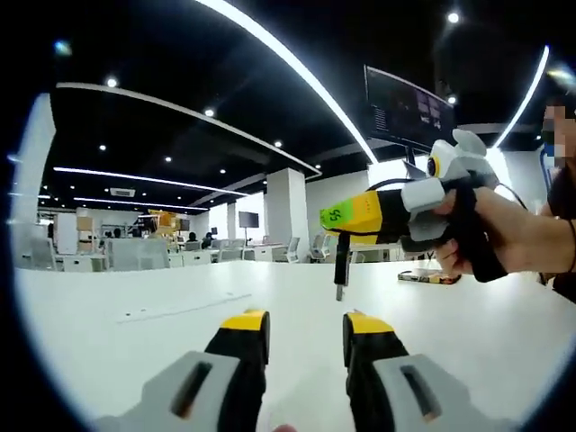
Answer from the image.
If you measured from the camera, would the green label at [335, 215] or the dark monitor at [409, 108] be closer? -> green label
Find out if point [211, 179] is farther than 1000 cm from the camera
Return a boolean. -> False
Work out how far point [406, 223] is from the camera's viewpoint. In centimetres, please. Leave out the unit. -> 12.7
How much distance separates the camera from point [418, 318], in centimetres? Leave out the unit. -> 19.7
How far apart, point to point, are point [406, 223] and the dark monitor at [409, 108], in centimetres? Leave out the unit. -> 80.6
